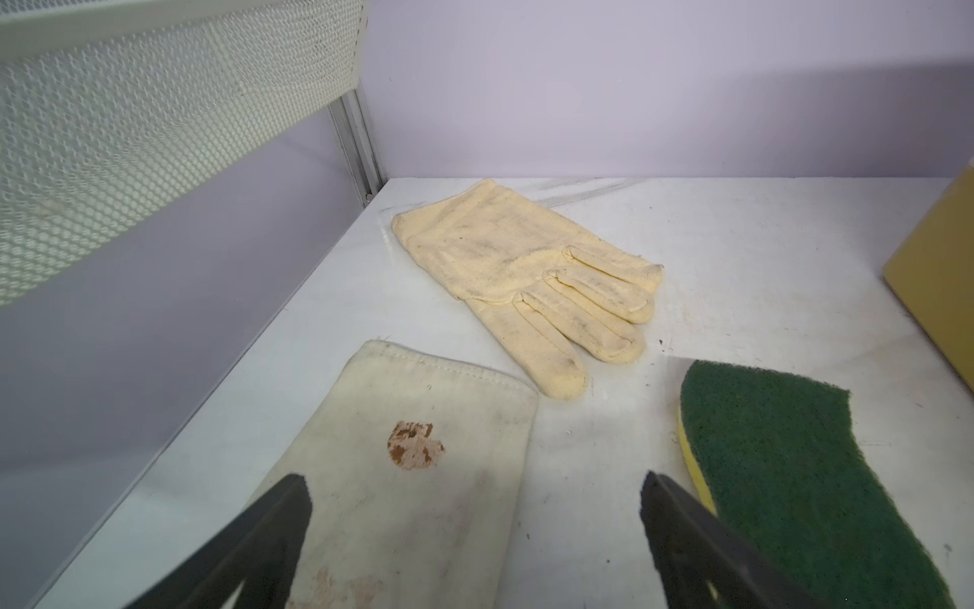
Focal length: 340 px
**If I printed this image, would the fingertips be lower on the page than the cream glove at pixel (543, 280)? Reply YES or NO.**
YES

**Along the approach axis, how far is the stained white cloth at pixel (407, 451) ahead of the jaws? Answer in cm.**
7.1 cm

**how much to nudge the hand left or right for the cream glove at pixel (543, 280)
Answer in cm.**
Right by 5.1 cm

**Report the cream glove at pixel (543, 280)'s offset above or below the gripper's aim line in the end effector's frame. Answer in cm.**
Down by 2.2 cm

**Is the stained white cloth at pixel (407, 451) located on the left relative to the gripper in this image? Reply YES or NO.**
YES

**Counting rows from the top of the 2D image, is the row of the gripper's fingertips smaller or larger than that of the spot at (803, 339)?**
Larger

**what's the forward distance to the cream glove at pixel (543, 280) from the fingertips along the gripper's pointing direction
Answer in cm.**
18.5 cm

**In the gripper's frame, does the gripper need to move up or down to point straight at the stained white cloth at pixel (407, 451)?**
Down

